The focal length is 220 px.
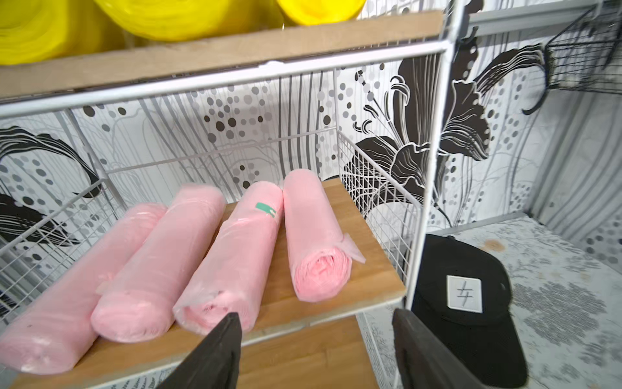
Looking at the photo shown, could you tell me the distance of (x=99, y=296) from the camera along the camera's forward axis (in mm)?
154

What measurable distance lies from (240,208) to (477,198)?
59.6 cm

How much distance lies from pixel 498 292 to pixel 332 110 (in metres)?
0.391

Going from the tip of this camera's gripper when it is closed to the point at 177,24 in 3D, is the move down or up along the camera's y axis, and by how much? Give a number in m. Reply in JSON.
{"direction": "up", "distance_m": 0.106}

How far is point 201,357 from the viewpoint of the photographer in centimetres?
6.7

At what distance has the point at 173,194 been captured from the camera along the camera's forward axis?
0.421 m

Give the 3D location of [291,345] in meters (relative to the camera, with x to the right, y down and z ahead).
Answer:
(-0.040, 0.239, 0.372)

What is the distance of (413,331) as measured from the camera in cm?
7.8

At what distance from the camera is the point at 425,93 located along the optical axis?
412mm

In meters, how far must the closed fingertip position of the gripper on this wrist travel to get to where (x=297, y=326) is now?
0.067

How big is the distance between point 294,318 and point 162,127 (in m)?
0.367

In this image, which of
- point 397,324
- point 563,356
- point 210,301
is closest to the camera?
point 397,324

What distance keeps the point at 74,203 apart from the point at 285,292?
0.471 meters

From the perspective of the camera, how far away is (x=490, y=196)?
56.2 centimetres

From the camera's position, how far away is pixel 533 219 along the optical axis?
550 millimetres

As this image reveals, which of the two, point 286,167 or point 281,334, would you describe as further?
point 286,167

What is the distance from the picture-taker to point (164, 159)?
15.22 inches

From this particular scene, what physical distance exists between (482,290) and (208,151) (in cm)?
51.1

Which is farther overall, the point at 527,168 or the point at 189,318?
the point at 527,168

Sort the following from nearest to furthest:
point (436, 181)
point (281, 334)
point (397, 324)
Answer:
point (397, 324) < point (281, 334) < point (436, 181)

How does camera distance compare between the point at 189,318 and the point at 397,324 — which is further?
the point at 189,318

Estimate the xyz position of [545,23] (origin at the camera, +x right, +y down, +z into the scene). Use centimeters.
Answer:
(39.8, -28.0, 37.7)

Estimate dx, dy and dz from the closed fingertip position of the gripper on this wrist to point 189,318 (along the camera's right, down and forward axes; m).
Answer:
(-0.078, 0.021, 0.040)

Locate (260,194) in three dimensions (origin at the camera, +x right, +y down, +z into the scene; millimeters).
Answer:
(-57, -2, 227)

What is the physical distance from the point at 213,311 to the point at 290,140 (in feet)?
1.045

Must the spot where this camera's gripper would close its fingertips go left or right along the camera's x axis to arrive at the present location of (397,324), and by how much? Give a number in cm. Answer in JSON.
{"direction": "right", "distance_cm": 3.4}

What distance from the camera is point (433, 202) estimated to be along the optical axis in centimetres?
53.7
